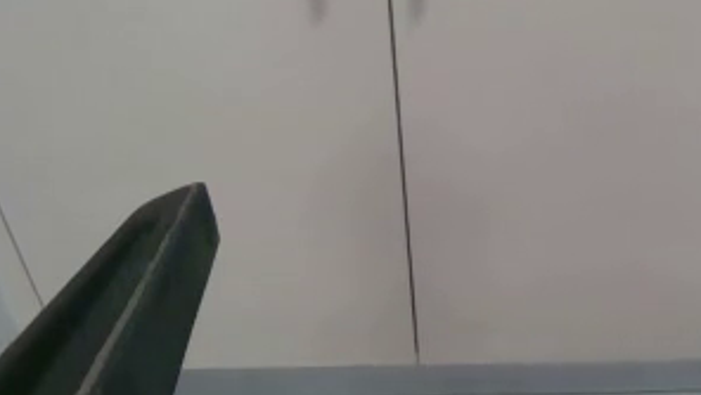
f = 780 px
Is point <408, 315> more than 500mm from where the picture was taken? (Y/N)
Y

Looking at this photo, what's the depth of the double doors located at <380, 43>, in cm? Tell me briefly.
Seen from the camera, the double doors located at <380, 43> lies at a depth of 68.2cm.

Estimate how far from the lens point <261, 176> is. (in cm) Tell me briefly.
Point <261, 176> lies at roughly 76.7cm from the camera.

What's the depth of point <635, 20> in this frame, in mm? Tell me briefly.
The camera sees point <635, 20> at a depth of 649mm.

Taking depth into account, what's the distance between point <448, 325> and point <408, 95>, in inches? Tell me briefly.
The straight-line distance between point <448, 325> and point <408, 95> is 11.5in.

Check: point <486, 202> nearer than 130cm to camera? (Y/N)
Y

